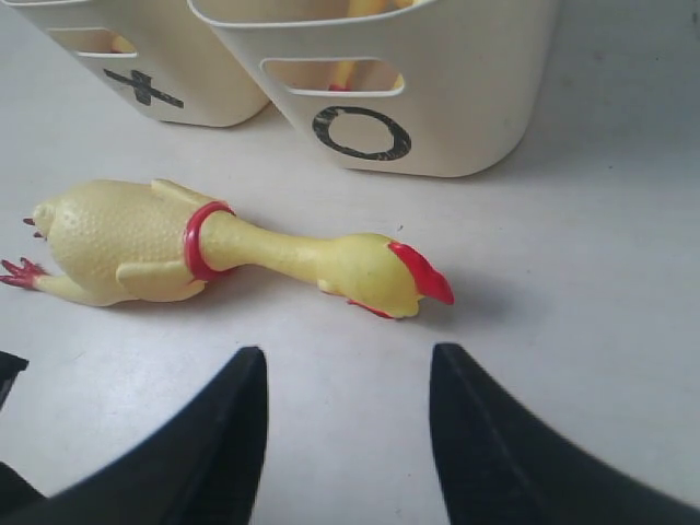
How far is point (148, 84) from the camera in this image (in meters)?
0.414

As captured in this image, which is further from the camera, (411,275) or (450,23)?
(411,275)

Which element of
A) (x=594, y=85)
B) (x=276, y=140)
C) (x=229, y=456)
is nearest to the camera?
(x=229, y=456)

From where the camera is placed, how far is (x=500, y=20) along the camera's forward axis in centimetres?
24.4

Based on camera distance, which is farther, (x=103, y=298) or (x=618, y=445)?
(x=103, y=298)

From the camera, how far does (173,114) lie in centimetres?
45.2

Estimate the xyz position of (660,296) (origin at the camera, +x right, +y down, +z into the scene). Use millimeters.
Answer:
(156, 29, 272)

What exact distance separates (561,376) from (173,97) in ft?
1.104

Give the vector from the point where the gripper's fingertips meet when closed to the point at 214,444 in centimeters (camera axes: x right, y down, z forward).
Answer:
(-1.9, -0.2, -4.1)

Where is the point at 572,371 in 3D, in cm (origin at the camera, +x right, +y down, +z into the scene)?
(11.2, 6.6, 27.1)

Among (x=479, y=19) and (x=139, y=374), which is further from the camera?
(x=139, y=374)

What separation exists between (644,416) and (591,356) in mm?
34

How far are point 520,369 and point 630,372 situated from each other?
0.050 m

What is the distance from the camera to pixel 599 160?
1.038 feet

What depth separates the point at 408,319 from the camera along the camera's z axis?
1.033ft

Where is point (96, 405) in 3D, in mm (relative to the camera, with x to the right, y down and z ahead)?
(-171, 112, 370)

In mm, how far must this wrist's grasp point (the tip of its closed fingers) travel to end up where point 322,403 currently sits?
201

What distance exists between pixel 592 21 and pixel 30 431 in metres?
0.477

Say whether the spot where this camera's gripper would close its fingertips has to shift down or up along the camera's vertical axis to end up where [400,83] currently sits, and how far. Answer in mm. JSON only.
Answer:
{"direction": "up", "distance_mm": 113}

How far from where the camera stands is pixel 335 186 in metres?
0.382

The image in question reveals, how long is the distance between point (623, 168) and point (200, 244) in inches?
9.94

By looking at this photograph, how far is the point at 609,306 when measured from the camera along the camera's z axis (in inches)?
10.94

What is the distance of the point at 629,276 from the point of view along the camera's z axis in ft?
0.922

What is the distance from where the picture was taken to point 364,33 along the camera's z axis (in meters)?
0.234

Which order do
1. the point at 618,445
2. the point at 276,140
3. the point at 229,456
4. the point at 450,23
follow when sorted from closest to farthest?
the point at 229,456 → the point at 450,23 → the point at 618,445 → the point at 276,140

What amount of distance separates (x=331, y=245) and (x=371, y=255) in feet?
0.100

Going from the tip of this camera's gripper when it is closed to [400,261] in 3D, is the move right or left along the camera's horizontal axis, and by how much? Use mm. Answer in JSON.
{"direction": "right", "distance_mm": 27}
